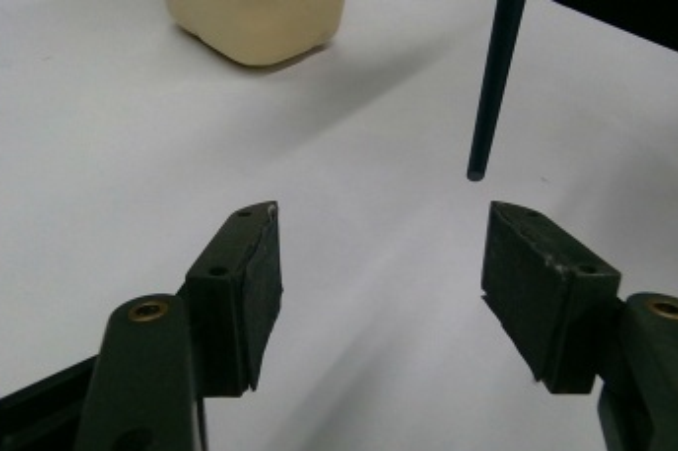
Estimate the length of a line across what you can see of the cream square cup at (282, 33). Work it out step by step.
Real span ≈ 8.5 cm
Edge pixels: (188, 33), (336, 33)
Span in pixels = 336 − 188 = 148 px
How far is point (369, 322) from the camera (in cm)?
15.4
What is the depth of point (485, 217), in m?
0.20
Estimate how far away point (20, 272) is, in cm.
14.0
